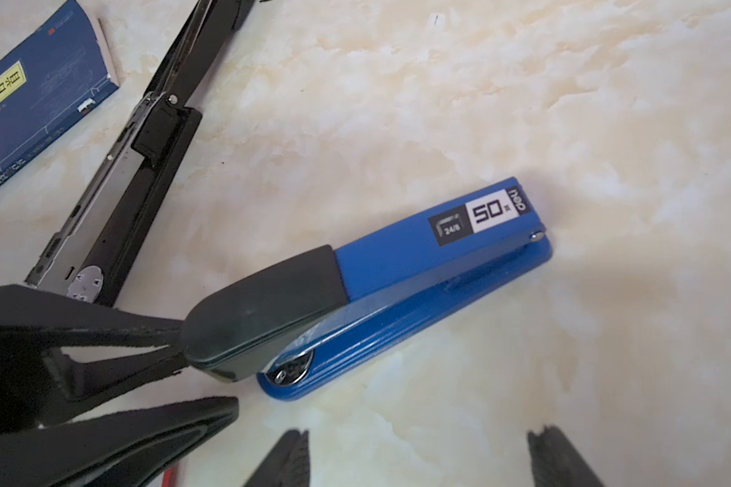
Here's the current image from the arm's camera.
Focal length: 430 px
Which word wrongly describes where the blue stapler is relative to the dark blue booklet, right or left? left
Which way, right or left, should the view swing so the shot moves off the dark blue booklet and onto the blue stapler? right
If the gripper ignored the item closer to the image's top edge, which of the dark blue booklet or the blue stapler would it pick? the blue stapler
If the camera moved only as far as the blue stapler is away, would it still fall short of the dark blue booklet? yes
